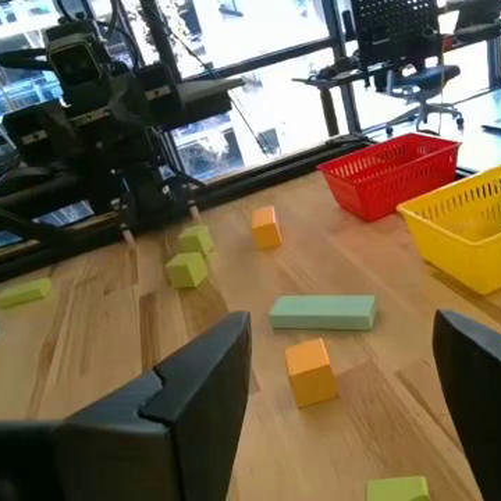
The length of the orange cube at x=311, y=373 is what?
40 millimetres
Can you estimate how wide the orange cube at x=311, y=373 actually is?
27 millimetres
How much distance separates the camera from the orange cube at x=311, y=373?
294 millimetres
